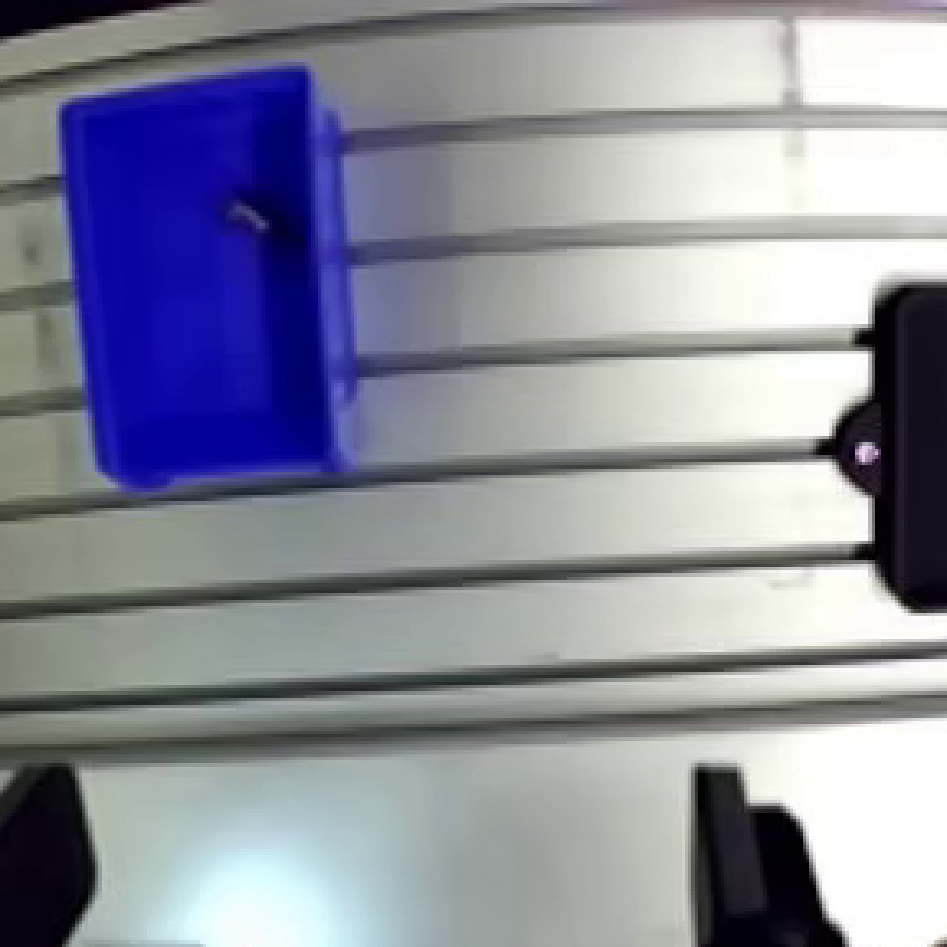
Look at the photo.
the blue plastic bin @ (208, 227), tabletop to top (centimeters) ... 7.6
